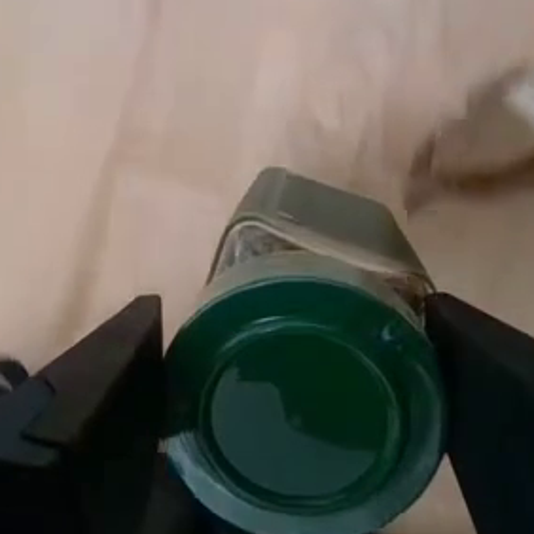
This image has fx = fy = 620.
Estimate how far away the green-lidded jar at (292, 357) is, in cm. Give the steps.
Actual size ≈ 3.9 cm
Endpoints: (194, 310), (445, 431)
Apparent size = sqrt((445 - 194)^2 + (431 - 310)^2) = 279 px
Depth = focal length * actual size / apparent size = 620 * 3.9 / 279 = 8.7 cm
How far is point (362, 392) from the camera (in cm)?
8.4
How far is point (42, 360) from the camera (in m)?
0.28
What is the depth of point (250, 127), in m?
0.24
